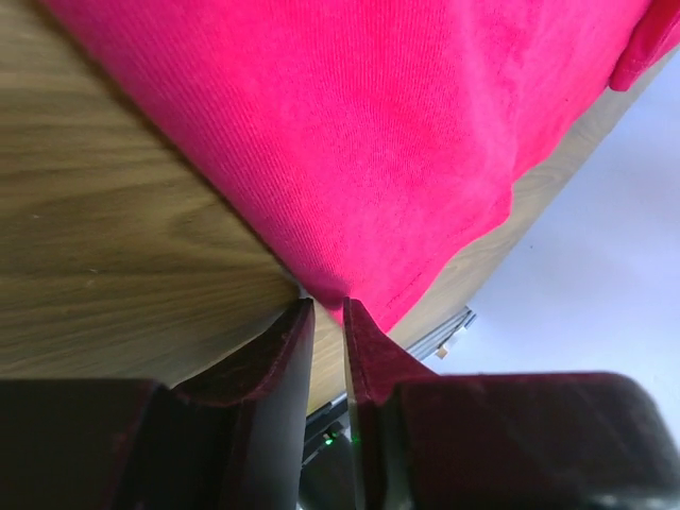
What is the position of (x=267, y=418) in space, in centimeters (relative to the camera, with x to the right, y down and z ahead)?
(-1.2, 2.5, 6.5)

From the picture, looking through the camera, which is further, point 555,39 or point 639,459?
point 555,39

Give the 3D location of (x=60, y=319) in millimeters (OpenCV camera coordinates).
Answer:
(-51, 11, 75)

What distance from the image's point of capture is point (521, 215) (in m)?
0.357

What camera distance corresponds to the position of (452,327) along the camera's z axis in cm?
56.9

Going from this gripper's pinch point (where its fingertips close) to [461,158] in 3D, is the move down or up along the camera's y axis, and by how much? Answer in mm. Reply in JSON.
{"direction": "up", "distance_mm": 50}

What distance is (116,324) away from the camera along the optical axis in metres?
0.087

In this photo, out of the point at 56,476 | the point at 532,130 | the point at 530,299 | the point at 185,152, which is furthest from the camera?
the point at 530,299

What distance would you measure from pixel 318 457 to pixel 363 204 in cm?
26.1

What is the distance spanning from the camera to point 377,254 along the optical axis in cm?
15.0

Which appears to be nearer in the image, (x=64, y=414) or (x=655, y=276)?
(x=64, y=414)

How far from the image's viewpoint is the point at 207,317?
0.111m

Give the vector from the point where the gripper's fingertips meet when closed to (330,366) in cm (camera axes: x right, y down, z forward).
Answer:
(-0.1, 4.5, 9.4)

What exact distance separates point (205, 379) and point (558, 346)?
0.535 meters

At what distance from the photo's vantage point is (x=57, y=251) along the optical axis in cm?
6.5

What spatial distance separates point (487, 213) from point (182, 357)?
15.2cm

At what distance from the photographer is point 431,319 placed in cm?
39.9

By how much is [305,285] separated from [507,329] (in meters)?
0.484

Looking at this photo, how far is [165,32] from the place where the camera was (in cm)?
5.1

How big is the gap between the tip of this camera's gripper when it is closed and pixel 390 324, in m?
0.078

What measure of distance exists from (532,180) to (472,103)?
0.206m

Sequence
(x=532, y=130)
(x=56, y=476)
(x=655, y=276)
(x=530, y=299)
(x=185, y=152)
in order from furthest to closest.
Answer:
(x=530, y=299), (x=655, y=276), (x=532, y=130), (x=185, y=152), (x=56, y=476)

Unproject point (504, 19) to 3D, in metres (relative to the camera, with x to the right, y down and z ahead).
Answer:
(0.042, -0.063, 0.107)

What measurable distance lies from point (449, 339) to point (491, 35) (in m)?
0.545

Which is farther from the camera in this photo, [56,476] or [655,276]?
[655,276]

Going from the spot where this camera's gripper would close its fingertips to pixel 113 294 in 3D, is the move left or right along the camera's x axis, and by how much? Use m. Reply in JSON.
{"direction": "left", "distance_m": 0.039}

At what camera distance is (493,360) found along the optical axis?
22.68 inches
